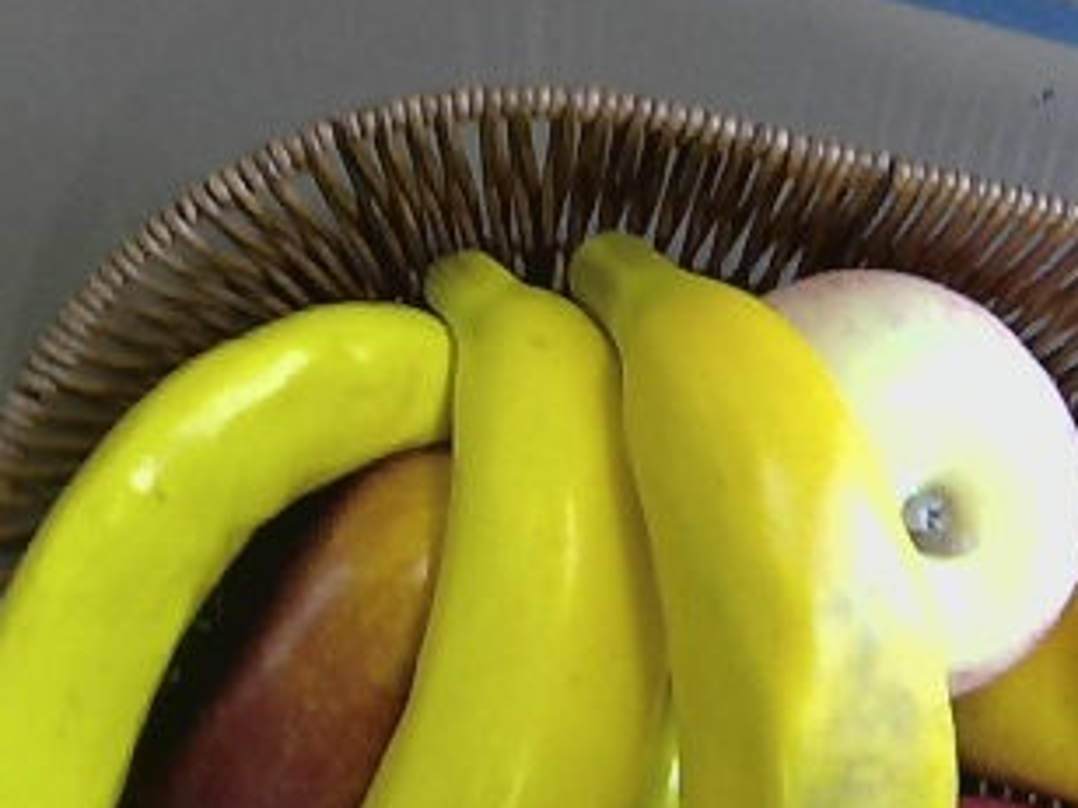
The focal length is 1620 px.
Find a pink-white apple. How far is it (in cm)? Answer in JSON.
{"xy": [960, 407], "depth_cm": 28.7}
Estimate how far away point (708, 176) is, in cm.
32.5
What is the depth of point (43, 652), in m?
0.299
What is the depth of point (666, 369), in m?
0.269
